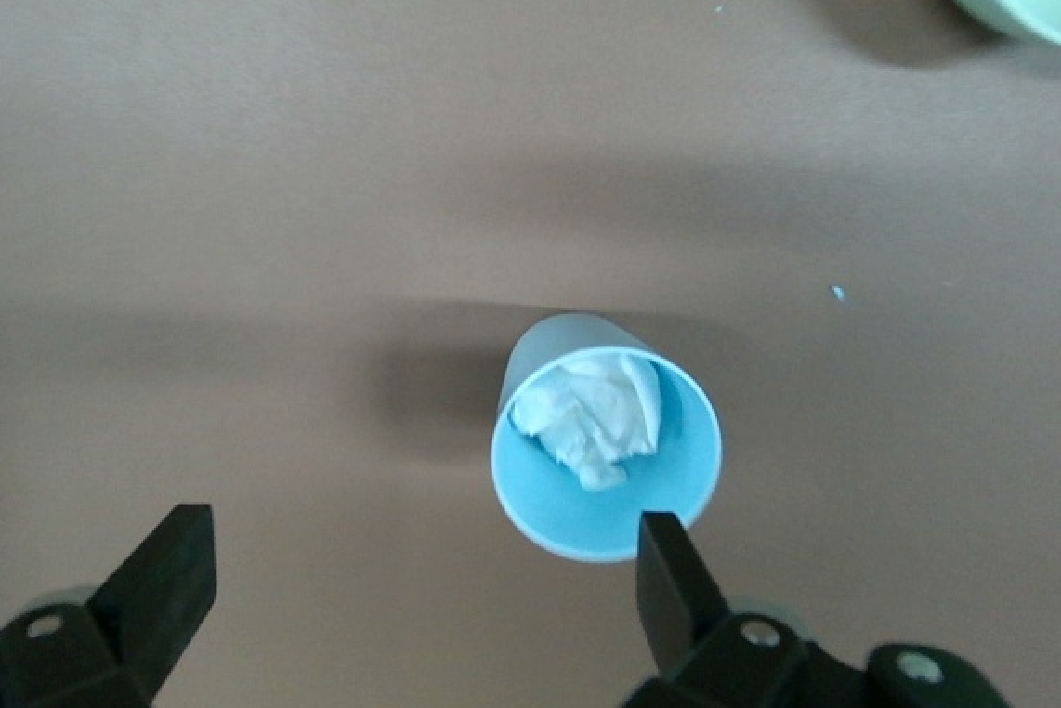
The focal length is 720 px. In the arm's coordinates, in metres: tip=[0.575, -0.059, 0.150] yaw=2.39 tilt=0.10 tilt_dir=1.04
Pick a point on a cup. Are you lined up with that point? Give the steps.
Cup: pixel (608, 439)
Spot straight below the gripper: (441, 353)
Offset right in the picture ≈ 0.066 m
Offset up in the picture ≈ -0.025 m
Picture right, in the arm's axes = (cos(yaw), sin(yaw)) = (cos(2.39), sin(2.39)) = (-0.731, 0.683)
Picture up, in the arm's axes = (-sin(yaw), cos(yaw)) = (-0.683, -0.731)
Move = offset right · picture right + offset up · picture up = 0.066 · (-0.731, 0.683) + (-0.025) · (-0.683, -0.731) = (-0.031, 0.063) m
Target = tip + move = (0.575, -0.059) + (-0.031, 0.063) = (0.544, 0.004) m
Distance to move = √((-0.031)² + 0.063²) = 0.070 m
Lined up (within 0.02 m)? 0.070 ≥ 0.02, so no
